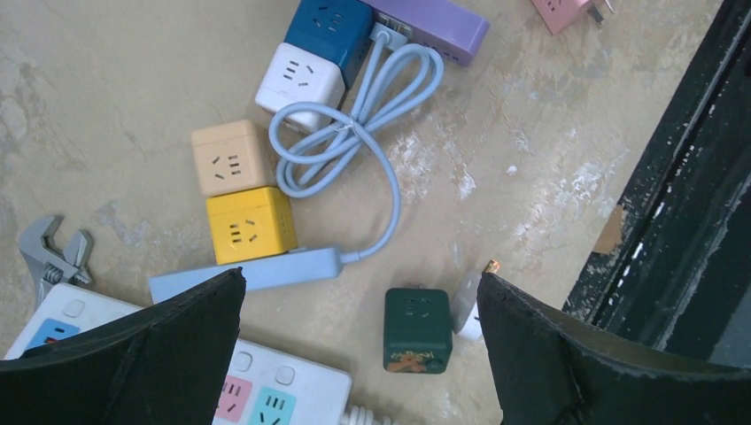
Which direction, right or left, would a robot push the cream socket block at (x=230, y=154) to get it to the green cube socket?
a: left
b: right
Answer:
b
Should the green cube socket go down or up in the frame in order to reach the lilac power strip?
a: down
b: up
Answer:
b
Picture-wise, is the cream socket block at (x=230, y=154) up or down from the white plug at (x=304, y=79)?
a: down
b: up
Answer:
a
